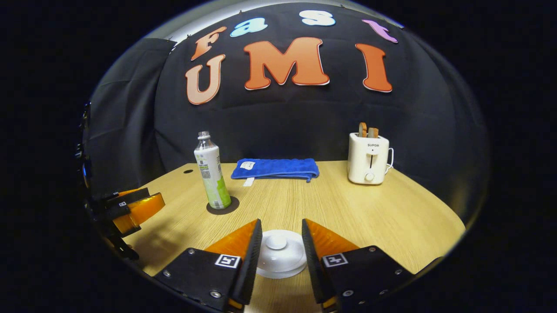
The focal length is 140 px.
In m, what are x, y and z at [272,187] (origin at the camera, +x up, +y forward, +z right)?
(-0.098, 0.440, -0.022)

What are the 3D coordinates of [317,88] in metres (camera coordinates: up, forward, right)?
(0.352, 0.517, 0.164)

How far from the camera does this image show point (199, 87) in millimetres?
589

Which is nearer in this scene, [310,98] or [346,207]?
[346,207]

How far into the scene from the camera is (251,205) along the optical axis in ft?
1.102

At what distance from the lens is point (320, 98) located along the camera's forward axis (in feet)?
1.750

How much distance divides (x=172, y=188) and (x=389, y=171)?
3.075 feet

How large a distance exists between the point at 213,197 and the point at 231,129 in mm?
469

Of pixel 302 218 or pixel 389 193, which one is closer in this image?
pixel 302 218

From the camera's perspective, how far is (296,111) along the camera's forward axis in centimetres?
57.8

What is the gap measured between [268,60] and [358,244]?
2.574 ft

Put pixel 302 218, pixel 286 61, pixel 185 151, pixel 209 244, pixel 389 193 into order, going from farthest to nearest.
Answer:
1. pixel 185 151
2. pixel 286 61
3. pixel 389 193
4. pixel 302 218
5. pixel 209 244

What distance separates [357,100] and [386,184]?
0.418 m

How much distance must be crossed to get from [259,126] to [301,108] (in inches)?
8.60

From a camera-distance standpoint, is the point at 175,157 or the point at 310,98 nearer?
the point at 310,98

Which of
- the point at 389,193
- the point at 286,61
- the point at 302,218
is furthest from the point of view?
the point at 286,61

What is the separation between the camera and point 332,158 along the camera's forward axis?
0.636 meters

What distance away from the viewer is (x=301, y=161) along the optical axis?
59.7 cm

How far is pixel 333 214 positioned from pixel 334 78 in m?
0.594

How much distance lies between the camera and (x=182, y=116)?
2.248 ft

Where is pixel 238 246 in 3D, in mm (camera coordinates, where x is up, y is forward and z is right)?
(-75, 85, -31)

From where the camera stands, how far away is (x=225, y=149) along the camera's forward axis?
0.723 metres

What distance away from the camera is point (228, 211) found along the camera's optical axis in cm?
31.1
